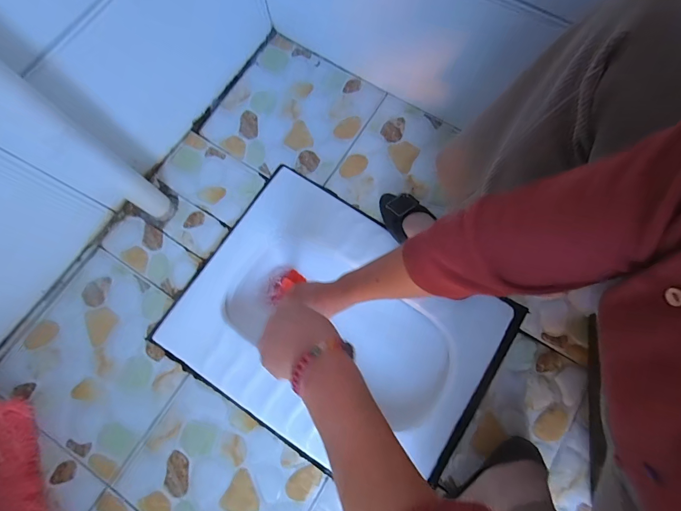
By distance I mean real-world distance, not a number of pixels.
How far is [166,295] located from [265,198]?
0.266 metres

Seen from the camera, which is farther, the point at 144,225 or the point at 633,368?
the point at 144,225

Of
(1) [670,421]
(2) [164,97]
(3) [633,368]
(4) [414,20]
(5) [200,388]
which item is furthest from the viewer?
(2) [164,97]

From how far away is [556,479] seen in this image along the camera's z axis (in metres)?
0.559

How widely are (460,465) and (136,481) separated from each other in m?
0.539

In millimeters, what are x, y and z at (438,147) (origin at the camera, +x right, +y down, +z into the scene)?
(202, -221, 712)

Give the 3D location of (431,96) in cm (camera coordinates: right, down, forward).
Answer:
(18.2, -31.4, 68.6)

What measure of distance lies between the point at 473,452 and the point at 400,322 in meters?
0.242

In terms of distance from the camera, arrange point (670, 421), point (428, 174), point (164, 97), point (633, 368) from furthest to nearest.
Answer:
point (164, 97)
point (428, 174)
point (633, 368)
point (670, 421)

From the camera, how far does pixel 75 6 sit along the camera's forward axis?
2.446ft

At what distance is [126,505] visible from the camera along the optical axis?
58.2 cm

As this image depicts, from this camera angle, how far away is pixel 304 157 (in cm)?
72.8

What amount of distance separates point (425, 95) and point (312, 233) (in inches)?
14.06

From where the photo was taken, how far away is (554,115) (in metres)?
0.337

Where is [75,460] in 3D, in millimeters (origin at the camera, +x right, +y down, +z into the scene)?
(-445, 345, 597)

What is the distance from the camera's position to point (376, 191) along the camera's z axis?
0.697m

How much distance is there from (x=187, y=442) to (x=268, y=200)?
0.461 m

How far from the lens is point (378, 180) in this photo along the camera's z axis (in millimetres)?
702

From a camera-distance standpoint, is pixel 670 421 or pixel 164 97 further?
pixel 164 97

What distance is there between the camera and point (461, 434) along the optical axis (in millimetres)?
594

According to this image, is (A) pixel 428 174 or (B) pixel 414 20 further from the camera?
(A) pixel 428 174

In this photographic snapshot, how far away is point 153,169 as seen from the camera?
2.379 feet

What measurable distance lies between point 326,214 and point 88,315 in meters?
0.483
